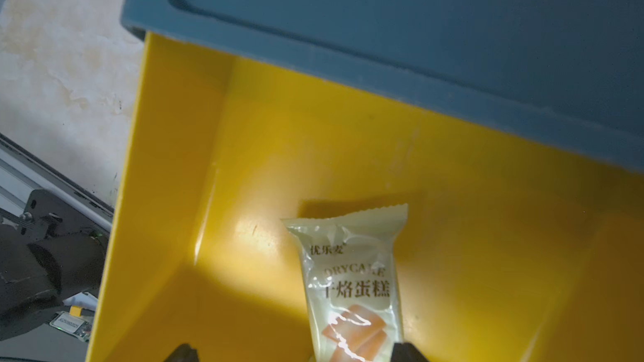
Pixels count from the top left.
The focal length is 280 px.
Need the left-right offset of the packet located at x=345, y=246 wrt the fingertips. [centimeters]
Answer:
About 1.8 cm to the right, I think.
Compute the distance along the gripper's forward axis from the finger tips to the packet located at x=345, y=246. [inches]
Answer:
That'd be 1.8 in.
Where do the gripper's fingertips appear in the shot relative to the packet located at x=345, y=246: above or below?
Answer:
The gripper's fingertips appear below the packet located at x=345, y=246 in the shot.
